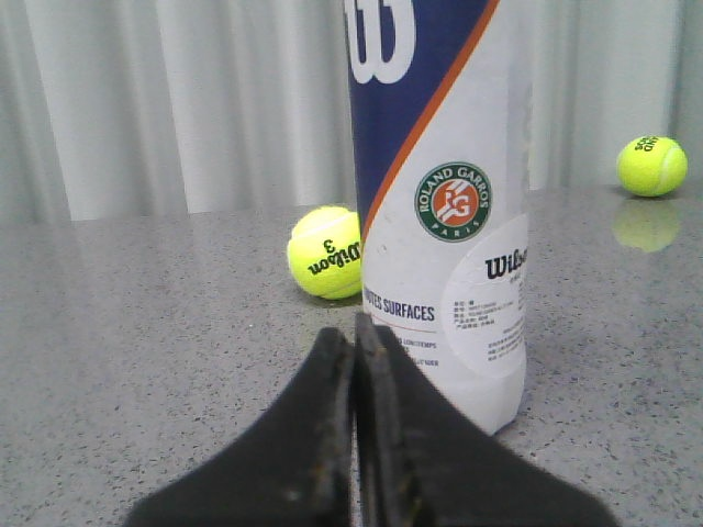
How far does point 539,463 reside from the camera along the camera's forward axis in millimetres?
229

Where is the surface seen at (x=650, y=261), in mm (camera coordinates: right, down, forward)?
(232, 18, 422)

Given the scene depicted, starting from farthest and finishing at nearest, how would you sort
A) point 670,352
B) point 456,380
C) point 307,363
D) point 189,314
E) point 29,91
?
1. point 29,91
2. point 189,314
3. point 670,352
4. point 456,380
5. point 307,363

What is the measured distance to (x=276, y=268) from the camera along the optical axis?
18.47 inches

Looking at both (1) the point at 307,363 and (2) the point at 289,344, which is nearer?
(1) the point at 307,363

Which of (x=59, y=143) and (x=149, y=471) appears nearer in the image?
(x=149, y=471)

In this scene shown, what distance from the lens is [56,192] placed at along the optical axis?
666 millimetres

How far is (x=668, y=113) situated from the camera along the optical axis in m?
0.636

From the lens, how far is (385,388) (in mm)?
89

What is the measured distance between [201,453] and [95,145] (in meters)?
0.506

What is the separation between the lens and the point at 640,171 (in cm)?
57.1

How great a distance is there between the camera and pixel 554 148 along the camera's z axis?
67.0 cm

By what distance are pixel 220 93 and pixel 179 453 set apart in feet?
1.579

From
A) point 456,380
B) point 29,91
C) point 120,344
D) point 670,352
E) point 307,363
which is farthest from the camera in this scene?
point 29,91

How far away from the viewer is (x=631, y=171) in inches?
22.84

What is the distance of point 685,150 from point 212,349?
642mm

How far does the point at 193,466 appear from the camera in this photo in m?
0.243

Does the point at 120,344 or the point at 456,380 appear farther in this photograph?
the point at 120,344

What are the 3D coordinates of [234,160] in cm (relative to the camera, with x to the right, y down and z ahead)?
(-14.7, -9.8, 67.1)

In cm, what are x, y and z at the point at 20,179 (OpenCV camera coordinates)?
(-40.7, -7.3, 66.6)

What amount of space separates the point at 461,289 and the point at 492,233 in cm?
2.5

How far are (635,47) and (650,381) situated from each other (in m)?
0.486
